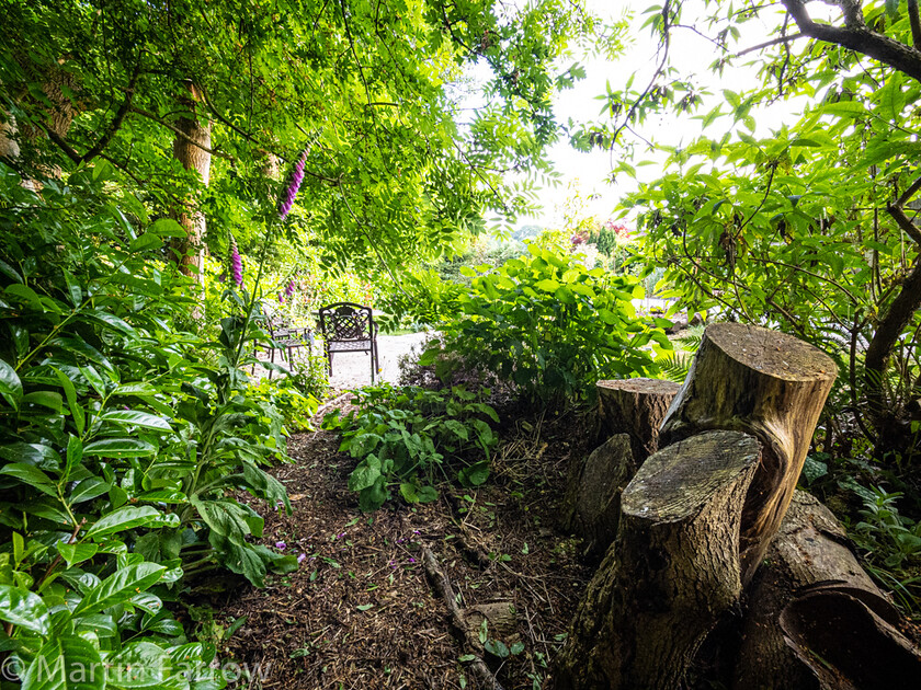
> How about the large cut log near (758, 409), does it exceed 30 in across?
No
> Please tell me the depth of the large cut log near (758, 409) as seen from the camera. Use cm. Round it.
96
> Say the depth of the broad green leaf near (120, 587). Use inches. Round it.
23
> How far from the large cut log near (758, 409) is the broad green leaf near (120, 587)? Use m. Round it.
1.22
